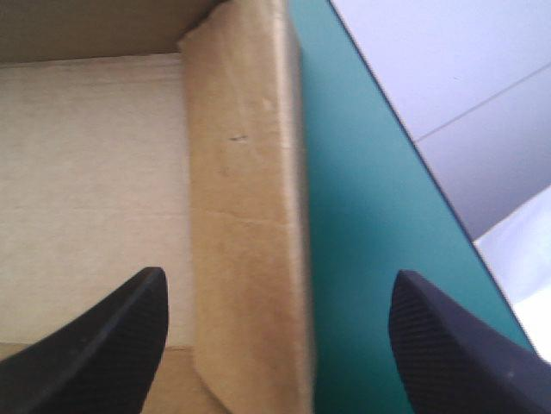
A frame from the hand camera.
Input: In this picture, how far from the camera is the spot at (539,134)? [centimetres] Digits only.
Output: 23.2
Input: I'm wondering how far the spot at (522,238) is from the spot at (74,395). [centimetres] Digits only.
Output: 23.5
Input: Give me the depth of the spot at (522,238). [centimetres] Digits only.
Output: 23.4
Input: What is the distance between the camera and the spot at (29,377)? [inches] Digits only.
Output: 2.7
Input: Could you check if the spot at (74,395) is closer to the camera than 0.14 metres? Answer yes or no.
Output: Yes
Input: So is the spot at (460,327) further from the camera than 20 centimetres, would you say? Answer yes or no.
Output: No
